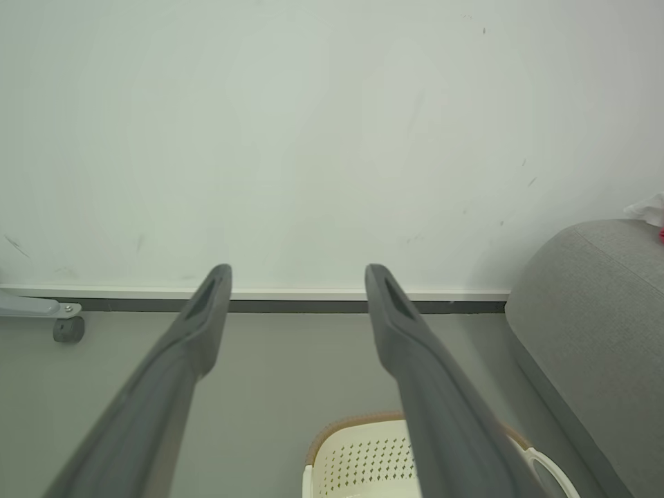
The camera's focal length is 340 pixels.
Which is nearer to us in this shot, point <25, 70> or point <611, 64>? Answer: point <25, 70>
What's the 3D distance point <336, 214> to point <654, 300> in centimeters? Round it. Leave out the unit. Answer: 50
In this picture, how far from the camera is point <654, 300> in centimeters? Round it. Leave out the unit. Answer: 46
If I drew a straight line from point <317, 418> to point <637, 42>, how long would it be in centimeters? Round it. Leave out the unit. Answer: 86
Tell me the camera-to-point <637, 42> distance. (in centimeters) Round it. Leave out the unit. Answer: 60
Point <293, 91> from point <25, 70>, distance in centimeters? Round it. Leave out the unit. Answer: 44
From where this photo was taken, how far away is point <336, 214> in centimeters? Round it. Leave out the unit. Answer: 69
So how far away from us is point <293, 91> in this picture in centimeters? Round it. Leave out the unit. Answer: 56
